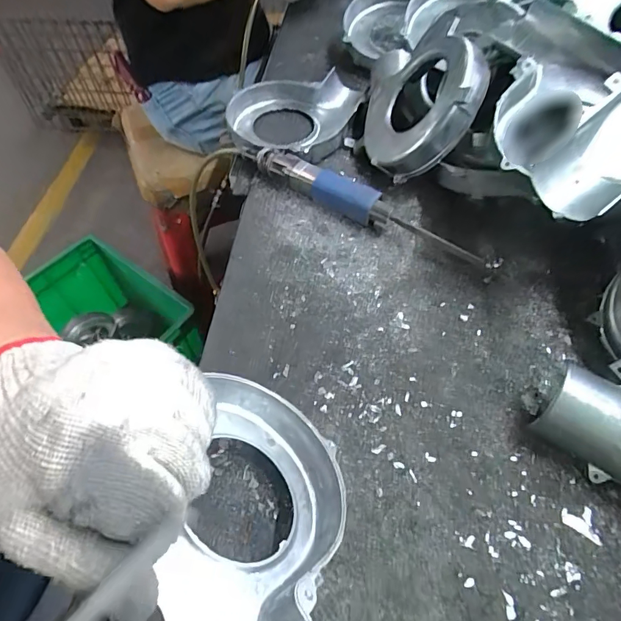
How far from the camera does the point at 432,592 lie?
0.917 ft

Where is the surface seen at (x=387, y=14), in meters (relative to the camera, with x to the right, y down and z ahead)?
(0.116, -0.447, 0.653)

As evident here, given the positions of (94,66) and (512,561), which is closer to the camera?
(512,561)

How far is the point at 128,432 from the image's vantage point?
184 millimetres

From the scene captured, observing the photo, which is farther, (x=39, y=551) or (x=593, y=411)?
(x=593, y=411)

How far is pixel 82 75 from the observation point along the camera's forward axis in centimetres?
159.7

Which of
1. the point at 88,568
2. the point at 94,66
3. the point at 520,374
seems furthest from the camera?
the point at 94,66

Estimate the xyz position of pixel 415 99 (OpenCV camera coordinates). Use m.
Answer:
(0.133, -0.269, 0.550)

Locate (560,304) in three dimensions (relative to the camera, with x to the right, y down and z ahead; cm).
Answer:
(22.9, -0.6, 39.5)

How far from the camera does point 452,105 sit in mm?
402

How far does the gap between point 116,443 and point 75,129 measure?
1.95 meters

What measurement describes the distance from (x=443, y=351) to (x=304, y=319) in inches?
4.98

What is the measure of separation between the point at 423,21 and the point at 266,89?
22.2 cm

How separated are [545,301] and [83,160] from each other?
1945 millimetres

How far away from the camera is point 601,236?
0.39m

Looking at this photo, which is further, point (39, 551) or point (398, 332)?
point (398, 332)

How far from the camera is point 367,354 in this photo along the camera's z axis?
1.231ft

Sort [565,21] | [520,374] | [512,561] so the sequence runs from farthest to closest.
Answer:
[565,21] → [520,374] → [512,561]

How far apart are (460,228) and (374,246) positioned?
0.10 meters

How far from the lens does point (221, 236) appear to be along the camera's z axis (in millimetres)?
1215

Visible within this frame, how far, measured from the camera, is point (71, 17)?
147.0 cm

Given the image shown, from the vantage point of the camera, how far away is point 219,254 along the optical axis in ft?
4.02

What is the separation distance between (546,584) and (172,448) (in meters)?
0.26
